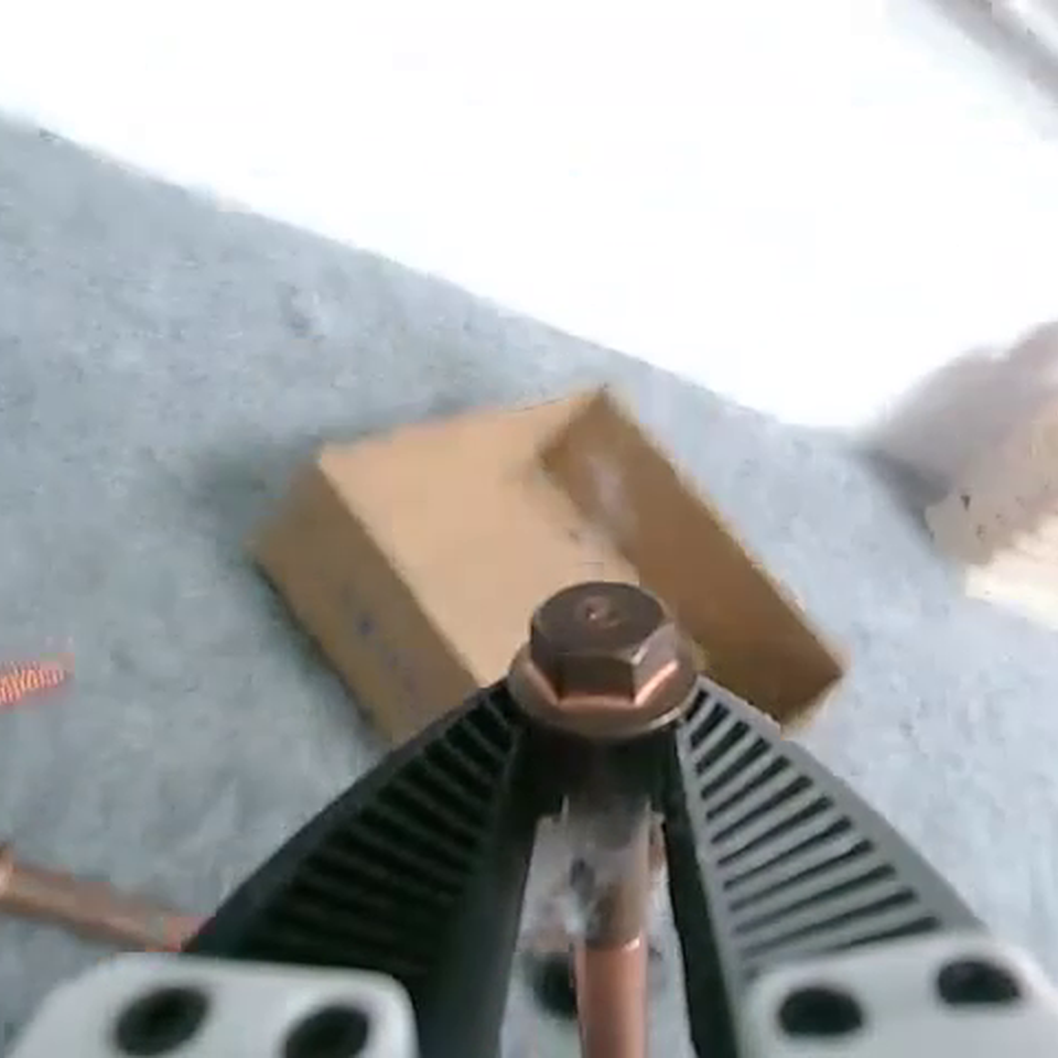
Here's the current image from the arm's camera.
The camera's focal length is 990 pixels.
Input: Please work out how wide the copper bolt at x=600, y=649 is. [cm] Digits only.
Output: 2.0
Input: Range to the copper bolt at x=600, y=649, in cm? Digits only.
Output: 11.1
